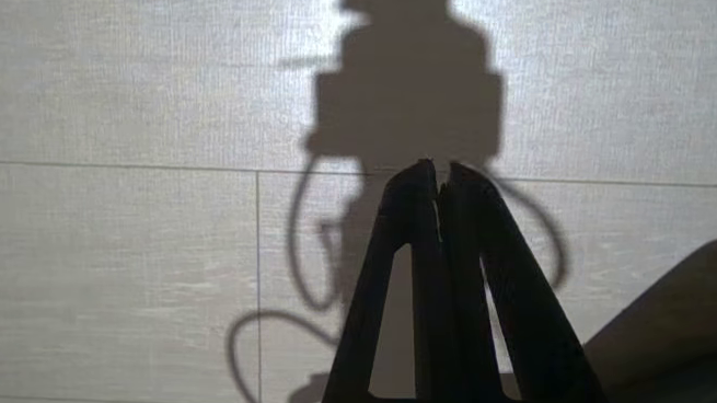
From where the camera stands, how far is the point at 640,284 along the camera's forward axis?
541 millimetres

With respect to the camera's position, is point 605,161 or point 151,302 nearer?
point 605,161

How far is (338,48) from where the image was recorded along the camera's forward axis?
51.1 centimetres

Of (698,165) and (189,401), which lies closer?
(698,165)

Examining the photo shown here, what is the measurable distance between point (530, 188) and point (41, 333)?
0.400m

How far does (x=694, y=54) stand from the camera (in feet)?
1.643

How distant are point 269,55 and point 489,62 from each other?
0.514ft

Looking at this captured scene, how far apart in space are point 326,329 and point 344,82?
0.191 meters

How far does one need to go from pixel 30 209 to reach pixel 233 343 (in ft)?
0.608

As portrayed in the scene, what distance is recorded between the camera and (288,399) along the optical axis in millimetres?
576

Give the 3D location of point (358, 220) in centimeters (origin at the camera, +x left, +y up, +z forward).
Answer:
(-0.1, -1.4, 53.8)

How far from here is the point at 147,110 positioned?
52.7 cm

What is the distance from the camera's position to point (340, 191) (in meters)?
0.535

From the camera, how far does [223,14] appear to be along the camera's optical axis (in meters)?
0.508

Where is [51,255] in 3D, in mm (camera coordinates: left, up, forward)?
(236, -42, 557)

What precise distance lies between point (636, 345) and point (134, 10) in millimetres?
452

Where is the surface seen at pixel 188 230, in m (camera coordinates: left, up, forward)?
(0.128, -0.022, 0.547)

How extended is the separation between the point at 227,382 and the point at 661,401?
1.085 ft

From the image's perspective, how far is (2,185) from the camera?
21.49 inches

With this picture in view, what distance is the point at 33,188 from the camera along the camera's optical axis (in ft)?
1.789

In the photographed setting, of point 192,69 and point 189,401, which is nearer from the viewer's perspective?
point 192,69
